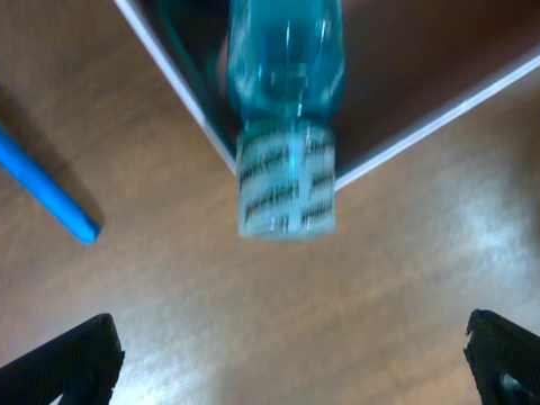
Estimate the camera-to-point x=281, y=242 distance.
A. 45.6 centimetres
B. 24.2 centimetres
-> B
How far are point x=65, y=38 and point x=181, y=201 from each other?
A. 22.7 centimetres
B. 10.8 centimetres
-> B
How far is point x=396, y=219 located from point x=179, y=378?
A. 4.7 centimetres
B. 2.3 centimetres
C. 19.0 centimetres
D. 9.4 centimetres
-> C
